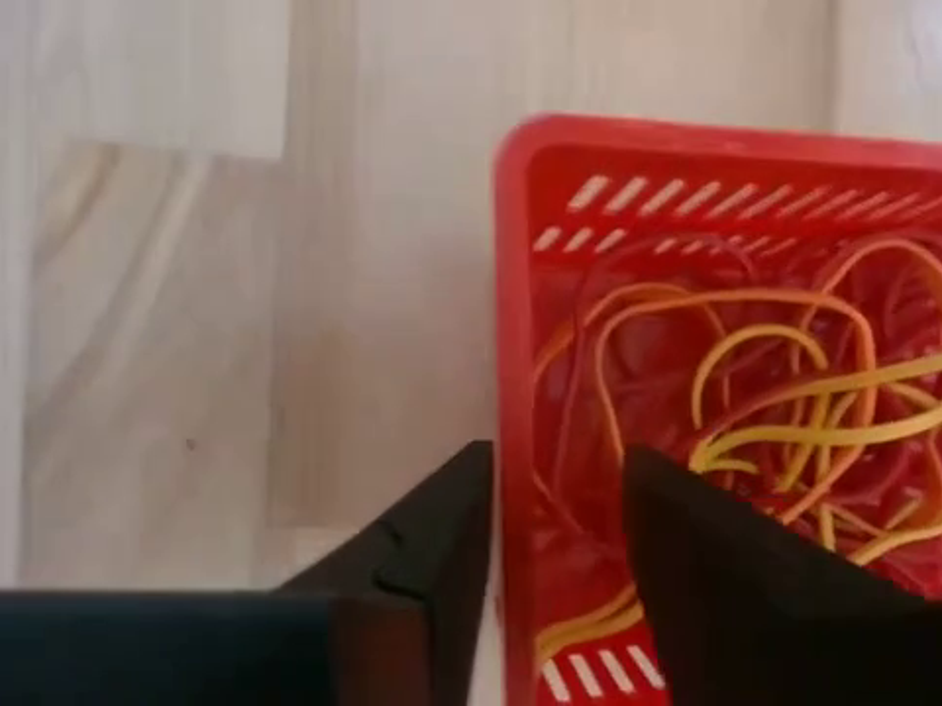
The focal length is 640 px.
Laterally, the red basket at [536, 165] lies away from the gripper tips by 0.7 centimeters left.
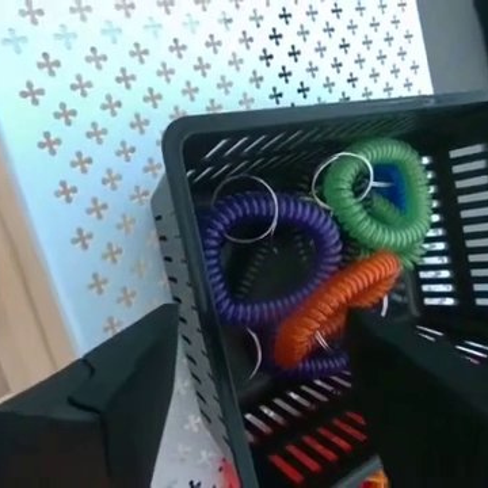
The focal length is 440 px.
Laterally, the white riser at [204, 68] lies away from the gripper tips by 2.0 centimeters left.
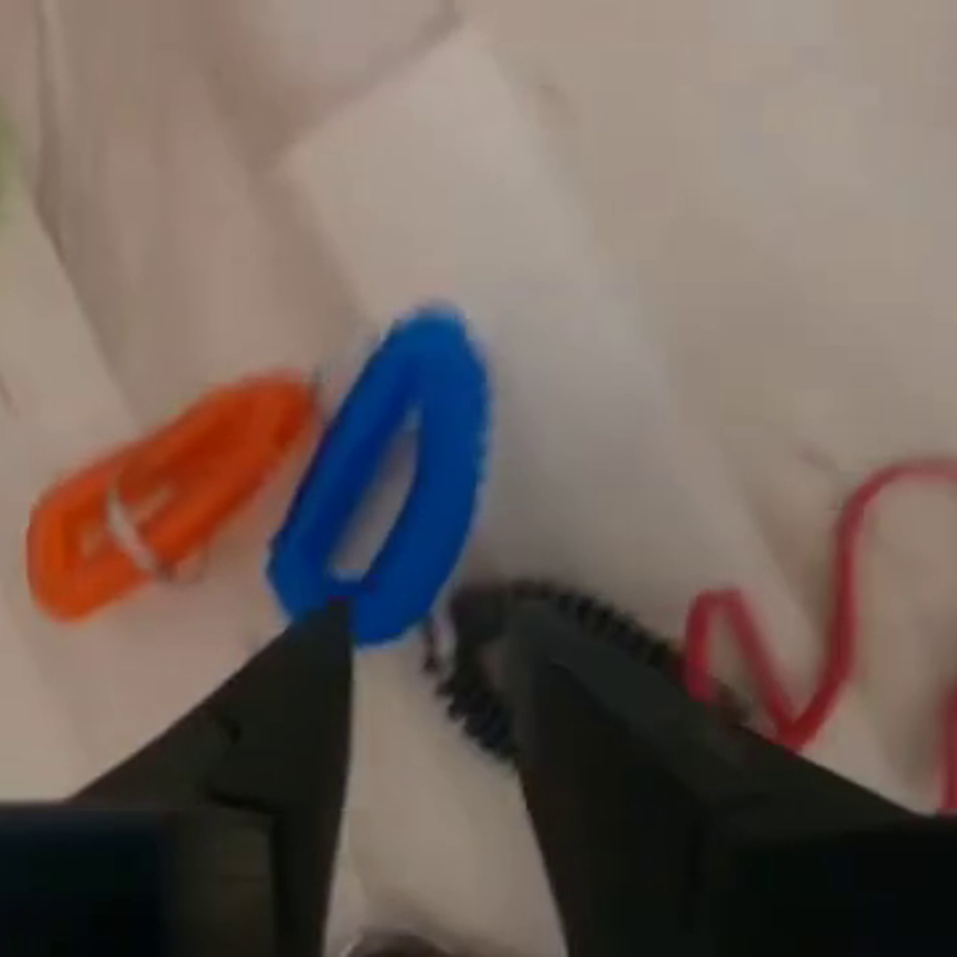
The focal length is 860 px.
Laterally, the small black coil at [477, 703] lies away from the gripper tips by 0.9 centimeters right.
